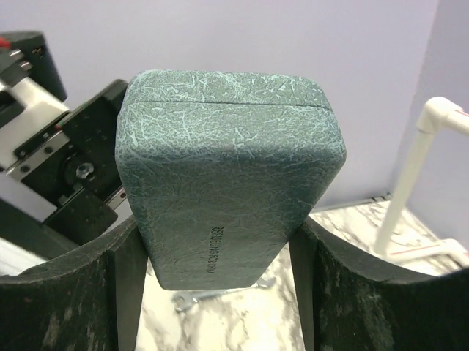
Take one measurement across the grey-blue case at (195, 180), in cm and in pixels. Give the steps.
Physical size: about 6.3 cm
Edge pixels: (121, 178), (329, 184)
Size in the image = sqrt((329 - 121)^2 + (184 - 178)^2) = 208 px
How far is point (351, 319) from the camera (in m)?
0.07
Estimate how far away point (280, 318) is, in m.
0.56
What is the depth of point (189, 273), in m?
0.16
